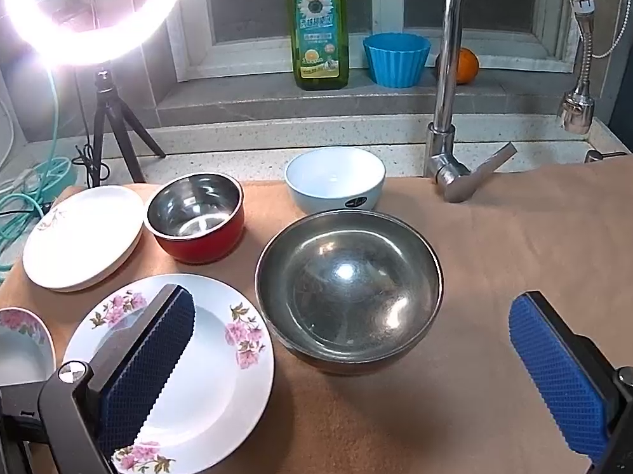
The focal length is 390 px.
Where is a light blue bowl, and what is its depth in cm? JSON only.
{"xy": [397, 58], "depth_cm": 57.8}
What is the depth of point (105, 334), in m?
0.294
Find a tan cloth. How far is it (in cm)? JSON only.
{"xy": [422, 473], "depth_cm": 22.4}
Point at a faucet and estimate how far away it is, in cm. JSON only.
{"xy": [458, 183], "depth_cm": 44.5}
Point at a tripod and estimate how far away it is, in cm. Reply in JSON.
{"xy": [112, 106], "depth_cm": 47.6}
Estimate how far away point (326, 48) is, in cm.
57.4
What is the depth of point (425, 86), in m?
0.628
